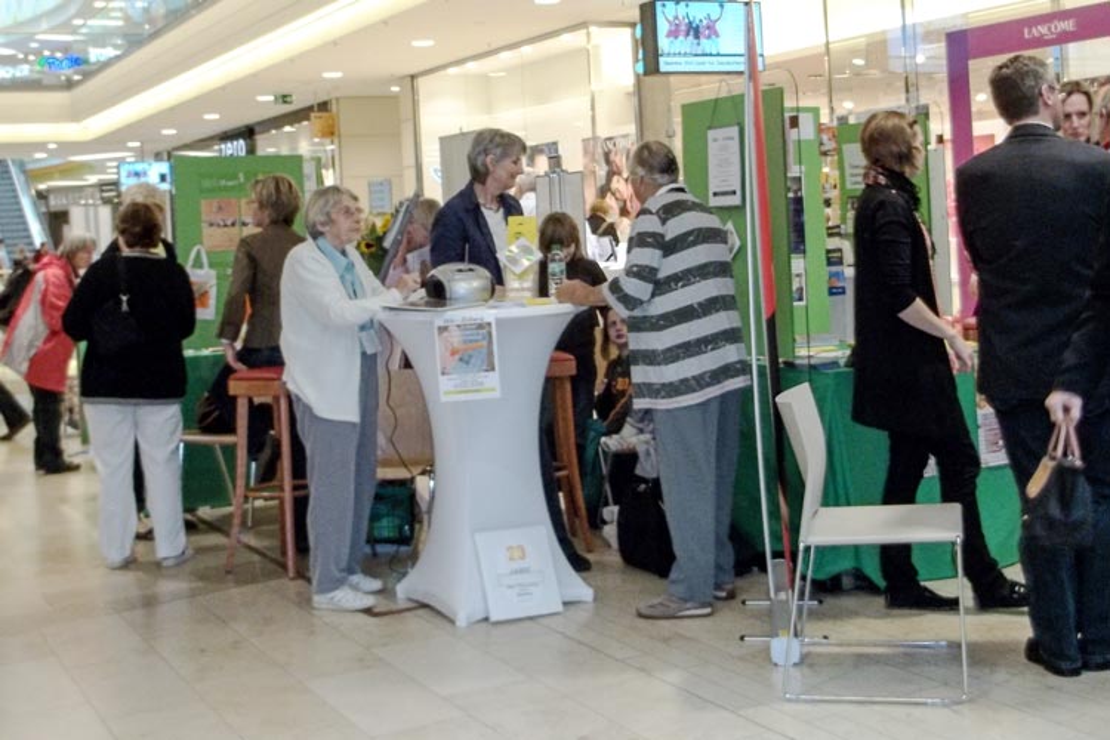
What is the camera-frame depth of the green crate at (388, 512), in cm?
604.3
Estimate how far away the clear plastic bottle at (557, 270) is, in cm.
530.9
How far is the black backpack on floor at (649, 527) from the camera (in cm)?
525.8
